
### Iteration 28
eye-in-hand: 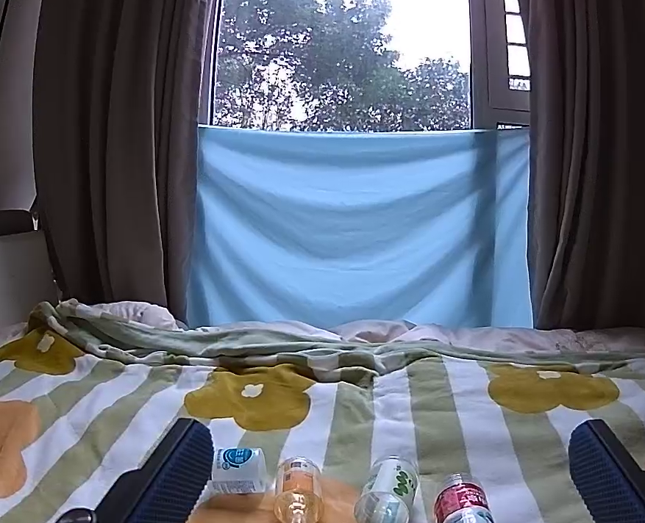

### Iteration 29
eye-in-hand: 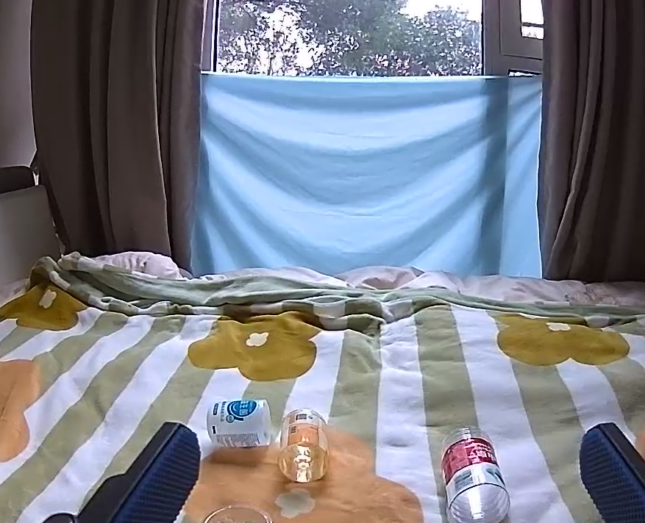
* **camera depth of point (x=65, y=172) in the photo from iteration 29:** 1.19 meters
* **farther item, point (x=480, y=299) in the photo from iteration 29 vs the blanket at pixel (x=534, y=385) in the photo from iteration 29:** Point (x=480, y=299) in the photo from iteration 29
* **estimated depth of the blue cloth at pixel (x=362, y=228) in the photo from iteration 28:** 1.36 meters
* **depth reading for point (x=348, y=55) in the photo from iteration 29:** 1.25 meters
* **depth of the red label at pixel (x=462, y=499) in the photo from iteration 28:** 0.41 meters
